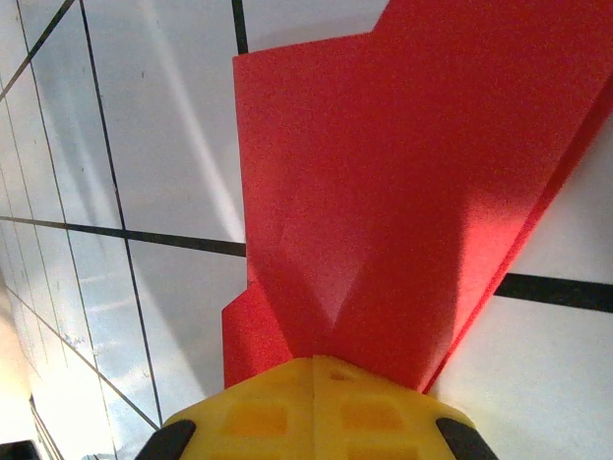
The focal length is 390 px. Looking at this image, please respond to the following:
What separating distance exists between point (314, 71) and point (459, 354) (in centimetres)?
5.8

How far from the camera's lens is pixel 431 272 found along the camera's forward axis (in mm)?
65

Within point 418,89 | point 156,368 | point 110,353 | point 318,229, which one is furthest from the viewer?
point 110,353

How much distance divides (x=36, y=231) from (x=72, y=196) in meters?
0.128

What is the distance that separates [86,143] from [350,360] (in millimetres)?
168

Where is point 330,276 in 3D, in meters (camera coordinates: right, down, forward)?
(0.005, 0.010, 0.082)

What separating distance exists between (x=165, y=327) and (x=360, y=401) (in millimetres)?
112

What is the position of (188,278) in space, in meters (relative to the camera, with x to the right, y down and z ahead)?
(-0.041, 0.017, 0.135)

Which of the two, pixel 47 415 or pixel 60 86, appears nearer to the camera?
pixel 60 86

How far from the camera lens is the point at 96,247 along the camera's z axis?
204 millimetres

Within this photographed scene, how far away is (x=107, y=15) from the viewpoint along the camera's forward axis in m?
0.140

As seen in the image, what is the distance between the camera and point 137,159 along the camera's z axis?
0.479 ft

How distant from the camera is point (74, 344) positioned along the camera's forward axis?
0.293 meters

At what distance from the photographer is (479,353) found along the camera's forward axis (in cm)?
6.5

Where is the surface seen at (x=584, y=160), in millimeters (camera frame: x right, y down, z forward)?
(36, -9, 50)

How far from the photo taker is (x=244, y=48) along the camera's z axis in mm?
91

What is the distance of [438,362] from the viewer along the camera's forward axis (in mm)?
69

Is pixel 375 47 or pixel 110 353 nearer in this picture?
pixel 375 47

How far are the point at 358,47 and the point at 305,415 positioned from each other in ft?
0.207

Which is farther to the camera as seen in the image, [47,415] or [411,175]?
[47,415]

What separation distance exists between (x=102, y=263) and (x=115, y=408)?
0.107m

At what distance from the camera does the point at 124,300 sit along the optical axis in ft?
0.618

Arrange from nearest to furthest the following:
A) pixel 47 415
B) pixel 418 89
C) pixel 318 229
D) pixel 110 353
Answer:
pixel 418 89 → pixel 318 229 → pixel 110 353 → pixel 47 415
